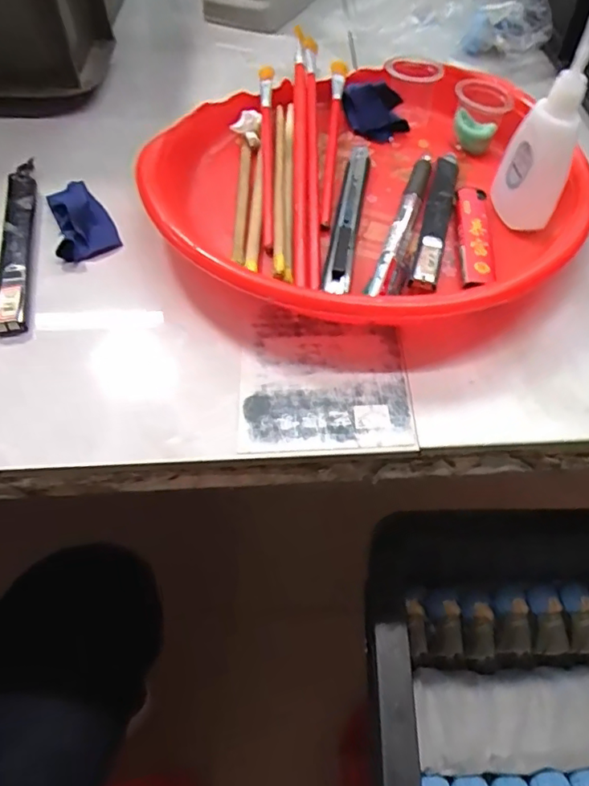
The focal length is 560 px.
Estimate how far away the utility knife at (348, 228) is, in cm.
32.7
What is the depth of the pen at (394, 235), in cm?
31.9
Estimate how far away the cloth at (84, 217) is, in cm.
32.0
